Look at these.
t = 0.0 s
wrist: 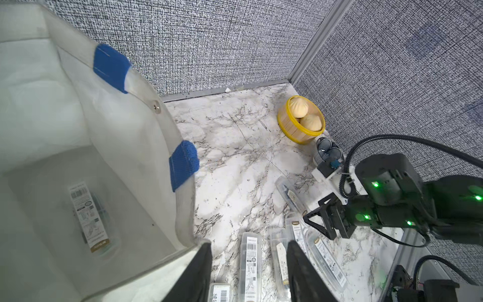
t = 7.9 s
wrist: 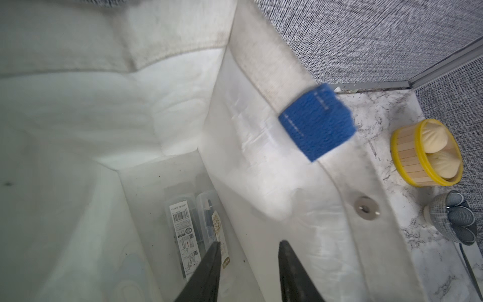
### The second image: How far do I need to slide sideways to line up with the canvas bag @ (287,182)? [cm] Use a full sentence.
The TCP must translate sideways to align with the canvas bag @ (287,182), by 3.8 centimeters right.

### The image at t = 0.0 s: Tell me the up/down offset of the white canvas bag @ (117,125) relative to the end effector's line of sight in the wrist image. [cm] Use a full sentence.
In the gripper's frame, the white canvas bag @ (117,125) sits relative to its pointing line, up or down, at 1.4 centimeters up.

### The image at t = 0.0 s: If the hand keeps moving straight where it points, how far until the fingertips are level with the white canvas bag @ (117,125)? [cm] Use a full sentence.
Depth-wise, along the approach, the white canvas bag @ (117,125) lies in front of the fingers by 16.9 centimeters.

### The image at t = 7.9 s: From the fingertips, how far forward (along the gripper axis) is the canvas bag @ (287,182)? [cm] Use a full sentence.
The gripper's remaining advance to be level with the canvas bag @ (287,182) is 6.6 centimeters.

